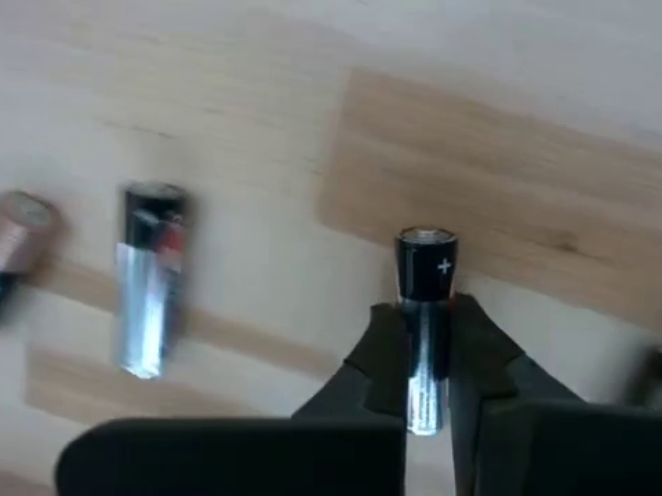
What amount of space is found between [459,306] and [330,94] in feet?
0.18

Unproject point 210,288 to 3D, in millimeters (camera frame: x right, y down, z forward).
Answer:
(-32, 11, 122)

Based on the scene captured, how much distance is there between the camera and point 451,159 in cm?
10.1

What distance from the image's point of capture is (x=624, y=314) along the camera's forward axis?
106 millimetres

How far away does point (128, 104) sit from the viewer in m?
0.11

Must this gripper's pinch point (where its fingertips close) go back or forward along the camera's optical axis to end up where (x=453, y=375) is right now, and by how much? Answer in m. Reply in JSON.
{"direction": "back", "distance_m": 0.040}

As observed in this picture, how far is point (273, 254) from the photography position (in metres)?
0.12

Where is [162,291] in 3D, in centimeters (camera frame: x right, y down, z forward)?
(-4.1, 1.1, 11.1)

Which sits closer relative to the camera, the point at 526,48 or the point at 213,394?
the point at 526,48

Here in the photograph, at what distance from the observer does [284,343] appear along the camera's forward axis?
0.12 m

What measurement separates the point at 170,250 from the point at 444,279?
6.7 centimetres

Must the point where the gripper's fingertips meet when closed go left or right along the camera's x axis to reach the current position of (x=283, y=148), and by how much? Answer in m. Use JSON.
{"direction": "left", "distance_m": 0.030}

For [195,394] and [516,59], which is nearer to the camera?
[516,59]

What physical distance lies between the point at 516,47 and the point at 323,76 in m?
0.04

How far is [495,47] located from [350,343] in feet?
0.26

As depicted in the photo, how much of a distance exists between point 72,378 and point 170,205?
0.07 meters

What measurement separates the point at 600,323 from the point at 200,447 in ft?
0.35

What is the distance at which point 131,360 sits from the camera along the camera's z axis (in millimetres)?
121

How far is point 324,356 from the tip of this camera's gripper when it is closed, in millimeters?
27

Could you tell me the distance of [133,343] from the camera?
0.12 m

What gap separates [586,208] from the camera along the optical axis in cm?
10.0

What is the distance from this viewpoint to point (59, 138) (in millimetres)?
114

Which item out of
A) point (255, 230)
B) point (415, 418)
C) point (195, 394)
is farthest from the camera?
point (195, 394)

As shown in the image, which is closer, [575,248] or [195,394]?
[575,248]

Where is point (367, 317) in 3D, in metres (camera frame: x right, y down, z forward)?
(0.010, 0.018, 0.117)

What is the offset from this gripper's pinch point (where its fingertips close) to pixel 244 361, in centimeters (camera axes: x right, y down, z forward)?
(-4.3, 1.3, 2.0)

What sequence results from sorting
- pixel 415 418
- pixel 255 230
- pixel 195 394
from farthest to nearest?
1. pixel 195 394
2. pixel 255 230
3. pixel 415 418
